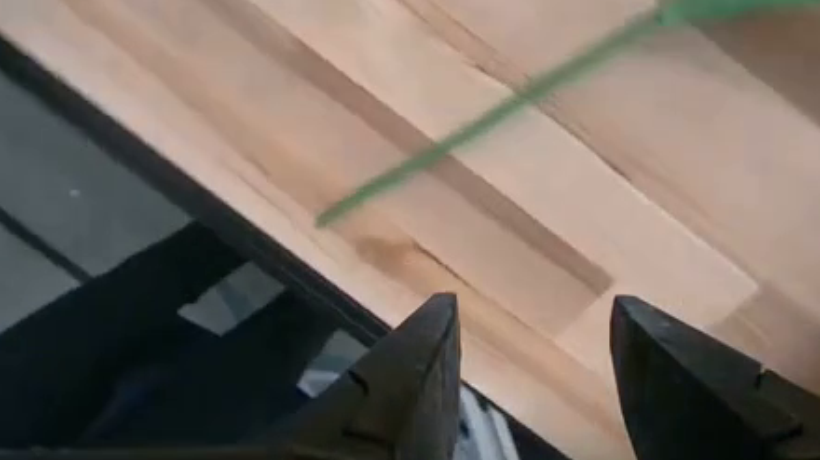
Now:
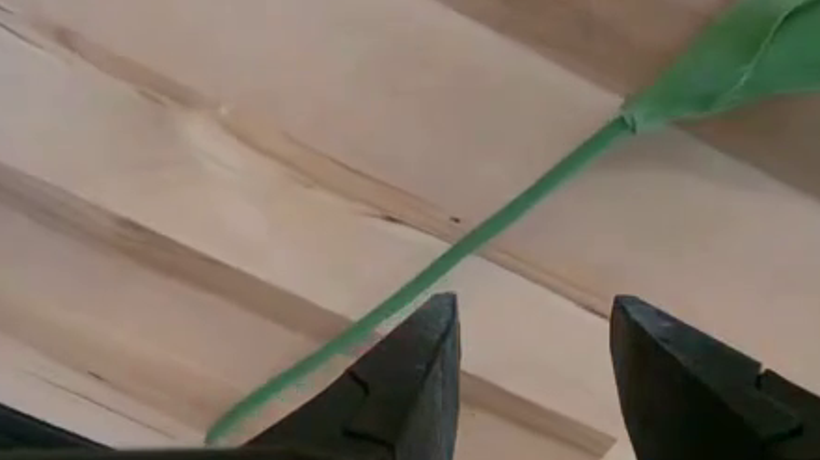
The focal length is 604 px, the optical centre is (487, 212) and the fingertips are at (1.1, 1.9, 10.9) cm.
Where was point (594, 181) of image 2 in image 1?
[633, 61]
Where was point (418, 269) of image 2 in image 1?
[490, 109]
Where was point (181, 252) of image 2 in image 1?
[335, 75]
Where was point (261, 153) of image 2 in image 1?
[405, 6]
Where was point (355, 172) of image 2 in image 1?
[464, 29]
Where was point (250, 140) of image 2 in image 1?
out of view
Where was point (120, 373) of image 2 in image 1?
[274, 164]
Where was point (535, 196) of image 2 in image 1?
[583, 64]
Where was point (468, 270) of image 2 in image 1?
[525, 117]
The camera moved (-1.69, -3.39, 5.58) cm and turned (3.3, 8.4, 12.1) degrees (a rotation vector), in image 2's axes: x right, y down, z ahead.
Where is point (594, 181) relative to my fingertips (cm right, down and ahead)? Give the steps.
Match in image 1: (633, 61)
Lens distortion: small
Corrected for the turn = (633, 61) rotated by (-3.3, -8.4, -12.1) degrees = (511, 83)
Parallax in y = 83 − 181 = -98 px
Pixels from centre = 83 − 212 = -129 px
Depth = (focal length × move down − pixels from centre × move ahead) / parallax = (604 × (-3.39) − (-129) × 5.58) / (-98) = (-2047.56 − (-719.82)) / (-98) = -1327.74 / (-98) = 13.5 cm
Right of the camera = (x − centre x) × depth / focal length = (594 − 487) × 13.5 / 604 = 2.4 cm
Down from the camera = (y − centre y) × depth / focal length = (181 − 212) × 13.5 / 604 = -0.7 cm
From the fingertips = (right, down, depth) − fingertips = (2.4, -0.7, 13.5) − (1.1, 1.9, 10.9) = (1.3, -2.6, 2.6) cm
Between the fingers? no
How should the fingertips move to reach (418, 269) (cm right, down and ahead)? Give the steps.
Match in image 1: (490, 109)
Lens distortion: small
Corrected for the turn = (490, 109) rotated by (-3.3, -8.4, -12.1) degrees = (384, 154)
Parallax in y = 154 − 269 = -115 px
Pixels from centre = 154 − 212 = -58 px
Depth = (focal length × move down − pixels from centre × move ahead) / parallax = (604 × (-3.39) − (-58) × 5.58) / (-115) = (-2047.56 − (-323.64)) / (-115) = -1723.92 / (-115) = 15.0 cm
Right of the camera = (x − centre x) × depth / focal length = (418 − 487) × 15.0 / 604 = -1.7 cm
Down from the camera = (y − centre y) × depth / focal length = (269 − 212) × 15.0 / 604 = 1.4 cm
From the fingertips = (right, down, depth) − fingertips = (-1.7, 1.4, 15.0) − (1.1, 1.9, 10.9) = (-2.8, -0.5, 4.1) cm
Between the fingers? no
